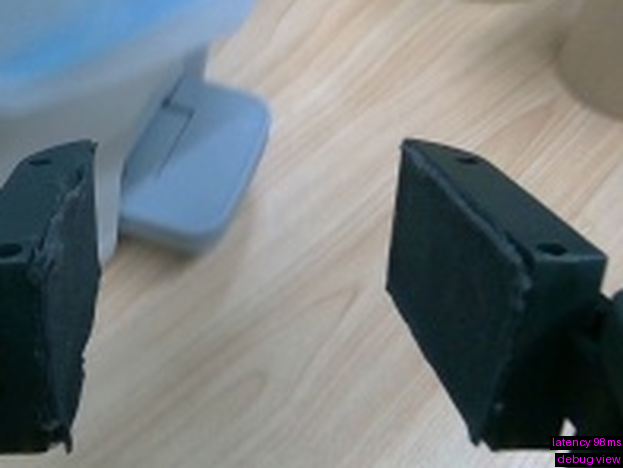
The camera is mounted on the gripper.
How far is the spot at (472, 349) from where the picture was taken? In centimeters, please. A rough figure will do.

Roughly 9 cm.

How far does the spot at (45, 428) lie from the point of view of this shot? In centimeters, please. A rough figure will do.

Roughly 8 cm.

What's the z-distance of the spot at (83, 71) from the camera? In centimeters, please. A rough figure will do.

Roughly 13 cm.

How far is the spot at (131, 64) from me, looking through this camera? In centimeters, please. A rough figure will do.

Roughly 14 cm.

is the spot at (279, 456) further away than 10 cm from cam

Yes.

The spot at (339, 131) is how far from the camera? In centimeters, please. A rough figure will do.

Roughly 30 cm.

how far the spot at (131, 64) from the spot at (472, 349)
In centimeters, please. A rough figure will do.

Roughly 9 cm.

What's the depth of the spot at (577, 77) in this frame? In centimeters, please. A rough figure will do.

Roughly 34 cm.

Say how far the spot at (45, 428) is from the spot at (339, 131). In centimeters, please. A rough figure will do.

Roughly 23 cm.

